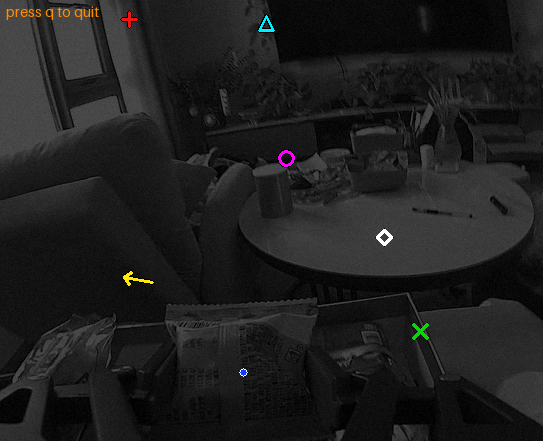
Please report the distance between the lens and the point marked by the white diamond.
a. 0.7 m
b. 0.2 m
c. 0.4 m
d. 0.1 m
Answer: a. 0.7 m
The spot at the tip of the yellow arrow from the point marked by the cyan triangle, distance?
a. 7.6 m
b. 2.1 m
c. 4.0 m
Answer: b. 2.1 m
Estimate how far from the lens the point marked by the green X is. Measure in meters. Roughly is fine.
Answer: 0.3 m.
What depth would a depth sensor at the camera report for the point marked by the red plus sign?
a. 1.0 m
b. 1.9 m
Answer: b. 1.9 m
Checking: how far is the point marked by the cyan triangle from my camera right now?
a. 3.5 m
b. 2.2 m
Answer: b. 2.2 m
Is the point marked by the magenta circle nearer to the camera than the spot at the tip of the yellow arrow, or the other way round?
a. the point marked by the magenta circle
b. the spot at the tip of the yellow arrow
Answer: b. the spot at the tip of the yellow arrow
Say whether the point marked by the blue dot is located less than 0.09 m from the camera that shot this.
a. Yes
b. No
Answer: b. No
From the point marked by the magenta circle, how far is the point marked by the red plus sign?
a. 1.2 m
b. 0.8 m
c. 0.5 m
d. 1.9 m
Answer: a. 1.2 m
